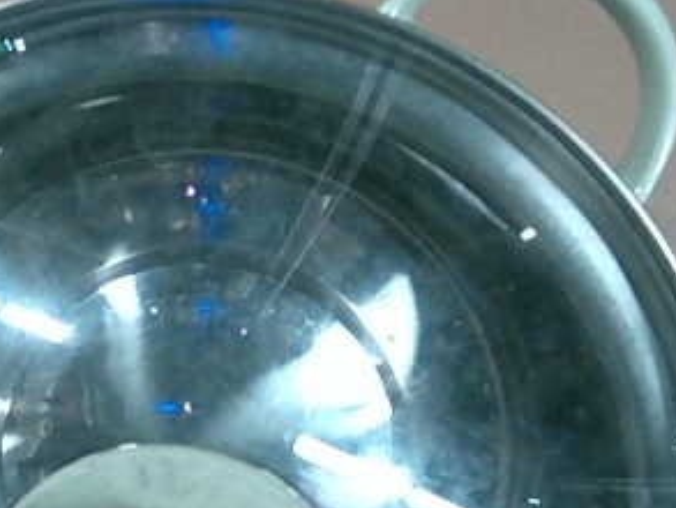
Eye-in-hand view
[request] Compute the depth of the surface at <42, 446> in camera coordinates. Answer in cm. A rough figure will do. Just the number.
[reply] 20
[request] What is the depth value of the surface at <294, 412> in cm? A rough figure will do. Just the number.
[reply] 21
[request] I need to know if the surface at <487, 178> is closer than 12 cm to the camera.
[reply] no
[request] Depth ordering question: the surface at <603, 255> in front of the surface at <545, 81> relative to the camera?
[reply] yes
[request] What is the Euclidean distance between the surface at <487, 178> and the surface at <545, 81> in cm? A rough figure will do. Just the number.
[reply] 15
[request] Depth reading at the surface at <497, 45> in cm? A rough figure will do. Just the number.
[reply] 32
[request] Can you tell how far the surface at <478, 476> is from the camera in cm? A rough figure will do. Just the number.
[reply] 21
